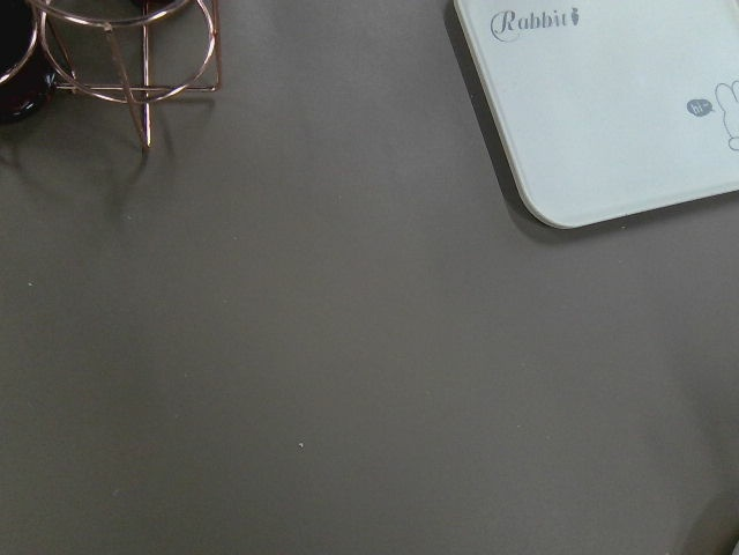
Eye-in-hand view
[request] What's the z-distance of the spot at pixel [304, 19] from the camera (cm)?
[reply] 38cm.
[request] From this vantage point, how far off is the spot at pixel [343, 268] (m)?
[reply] 0.35m.
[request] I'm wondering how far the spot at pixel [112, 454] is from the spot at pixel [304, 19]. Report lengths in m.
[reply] 0.31m.
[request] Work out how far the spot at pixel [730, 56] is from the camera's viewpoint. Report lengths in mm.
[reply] 482mm.
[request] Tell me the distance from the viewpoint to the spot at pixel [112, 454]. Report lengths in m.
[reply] 0.29m.
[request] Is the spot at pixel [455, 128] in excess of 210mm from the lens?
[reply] Yes.
